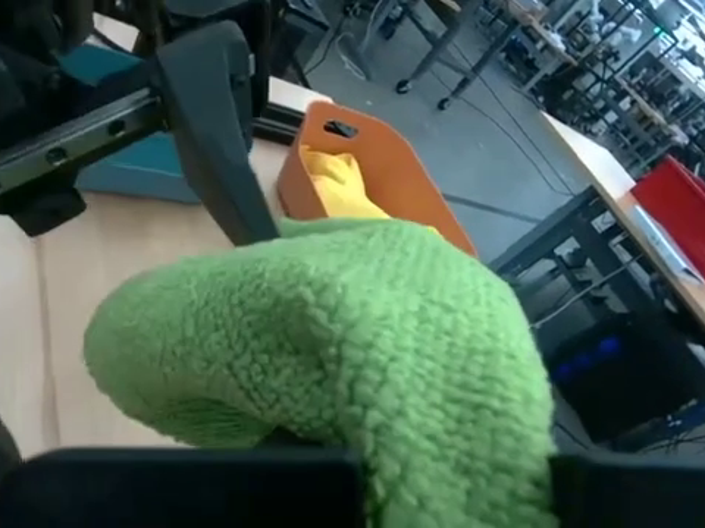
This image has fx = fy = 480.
Query: Do you think the point at 510,156 or the point at 585,153 is closer to the camera? Tell me briefly.
Result: Going with the point at 585,153.
Query: Camera-to-point at 345,30 range? Tell me briefly.
Result: Looks like 3.60 m.
Query: Give me the range from the camera to the point at 478,63. Tell me briefly.
Result: 3.90 m or so.
